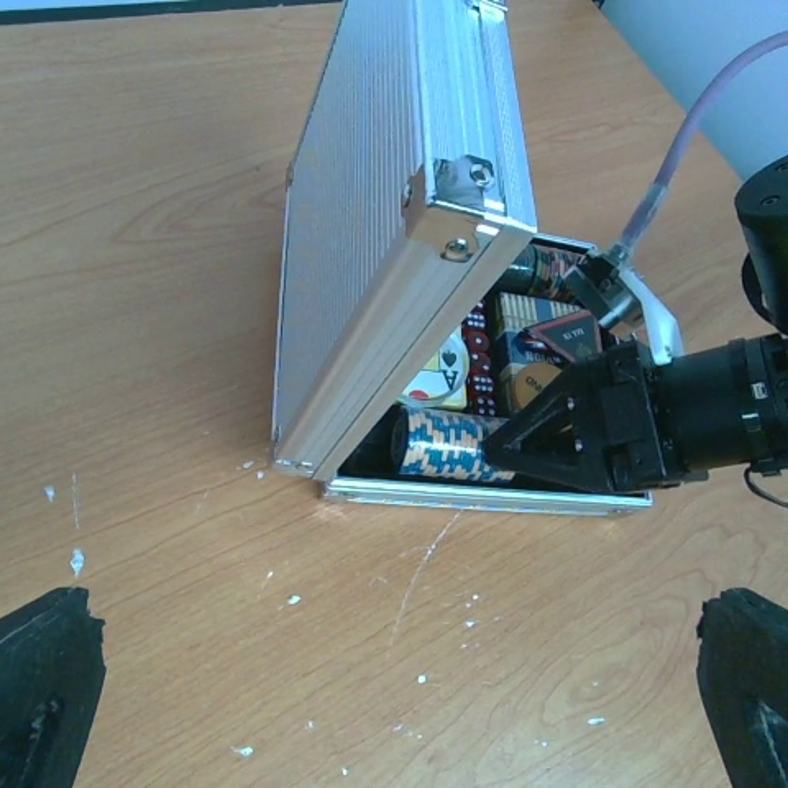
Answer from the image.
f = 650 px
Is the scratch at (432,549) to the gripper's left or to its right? right
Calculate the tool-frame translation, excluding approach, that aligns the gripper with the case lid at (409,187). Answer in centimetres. right by 0.2cm and up by 5.0cm
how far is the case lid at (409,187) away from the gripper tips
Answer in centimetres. 11.8cm
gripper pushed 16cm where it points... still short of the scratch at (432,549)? yes
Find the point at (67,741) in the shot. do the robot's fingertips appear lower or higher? higher
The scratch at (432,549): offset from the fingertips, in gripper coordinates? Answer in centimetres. right by 1.9cm, down by 16.6cm and forward by 23.1cm
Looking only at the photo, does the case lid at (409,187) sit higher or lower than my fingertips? higher
